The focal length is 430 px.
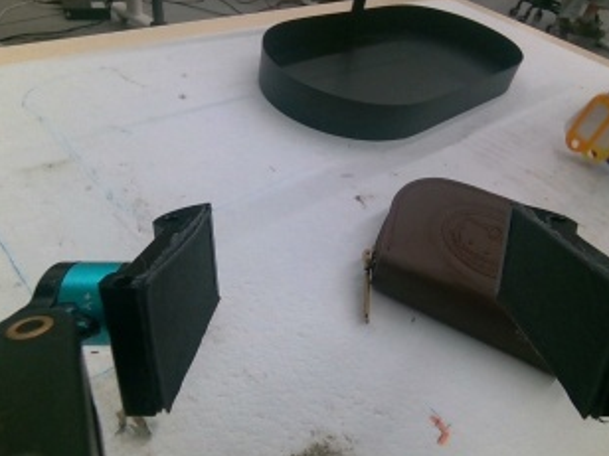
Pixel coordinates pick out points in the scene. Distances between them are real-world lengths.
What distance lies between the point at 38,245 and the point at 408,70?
0.352 metres

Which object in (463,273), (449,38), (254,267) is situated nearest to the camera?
(463,273)

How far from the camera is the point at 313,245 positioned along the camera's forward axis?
0.231 m

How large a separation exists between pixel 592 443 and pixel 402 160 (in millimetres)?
195

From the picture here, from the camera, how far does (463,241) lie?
0.210m

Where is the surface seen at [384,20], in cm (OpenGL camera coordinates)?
(8.6, 22.3, -45.6)

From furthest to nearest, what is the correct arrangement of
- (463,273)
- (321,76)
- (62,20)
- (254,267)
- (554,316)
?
(62,20)
(321,76)
(254,267)
(463,273)
(554,316)

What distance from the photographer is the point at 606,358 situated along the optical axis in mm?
69

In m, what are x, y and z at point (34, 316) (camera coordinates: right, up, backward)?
(-0.042, -0.014, -0.068)

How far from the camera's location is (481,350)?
7.83 inches

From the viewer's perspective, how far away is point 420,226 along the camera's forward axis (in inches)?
8.44

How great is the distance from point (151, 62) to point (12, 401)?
0.350 m

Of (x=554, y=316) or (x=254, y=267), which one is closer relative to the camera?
(x=554, y=316)

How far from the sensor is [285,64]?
37.6 centimetres

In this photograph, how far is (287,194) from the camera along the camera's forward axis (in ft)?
0.847

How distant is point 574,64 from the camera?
52.0 cm

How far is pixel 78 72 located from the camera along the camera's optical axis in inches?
12.73

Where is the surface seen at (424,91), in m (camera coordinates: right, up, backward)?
(0.110, 0.126, -0.389)

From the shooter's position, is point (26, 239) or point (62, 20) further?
point (62, 20)

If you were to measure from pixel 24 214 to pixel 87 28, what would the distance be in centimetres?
194.1

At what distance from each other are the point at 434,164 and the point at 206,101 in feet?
0.568

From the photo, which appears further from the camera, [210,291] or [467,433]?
[467,433]

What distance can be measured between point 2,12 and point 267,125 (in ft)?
6.732
